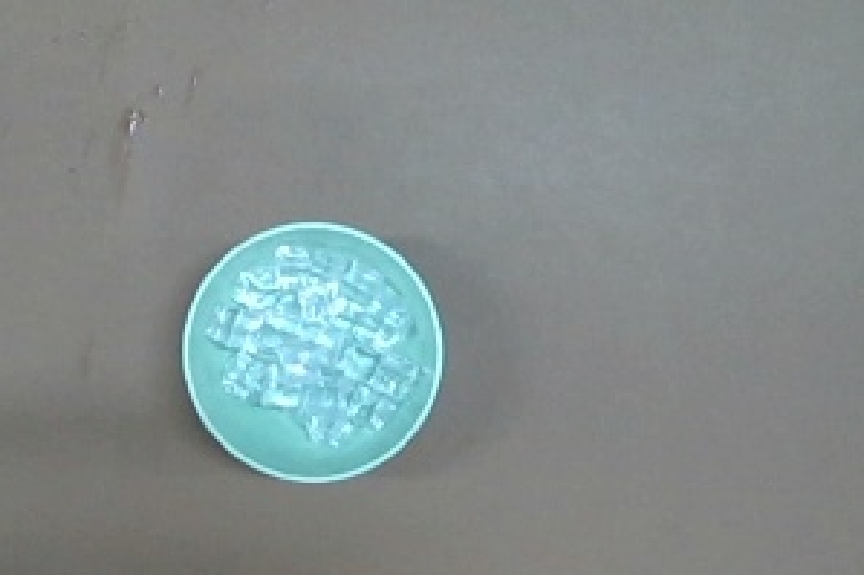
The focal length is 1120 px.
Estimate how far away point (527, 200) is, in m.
0.616
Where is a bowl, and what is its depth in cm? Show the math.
Position in the image: (270, 443)
Edges: (183, 352), (443, 352)
Apparent size = 443 - 183 = 260 px
True size ≈ 13.7 cm
Distance from the camera = focal length × true size / apparent size = 1120 × 13.7 / 260 = 59.0 cm
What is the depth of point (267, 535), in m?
0.649
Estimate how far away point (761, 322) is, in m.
0.623
